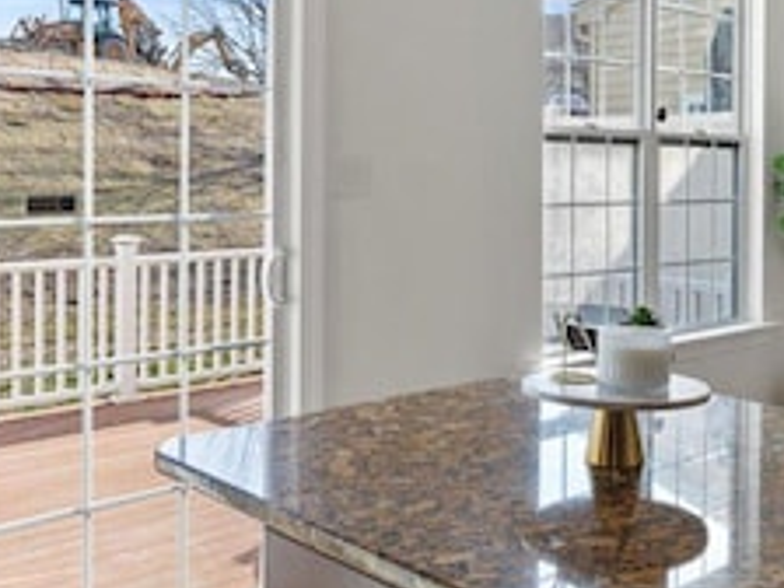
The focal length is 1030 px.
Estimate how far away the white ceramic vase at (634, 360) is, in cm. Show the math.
Opposite edges: (595, 360), (673, 360)
True size ≈ 10.2 cm
Size in the image = 673 − 595 = 78 px
Depth = focal length × true size ÷ size in the image = 1030 × 10.2 ÷ 78 = 134.7 cm
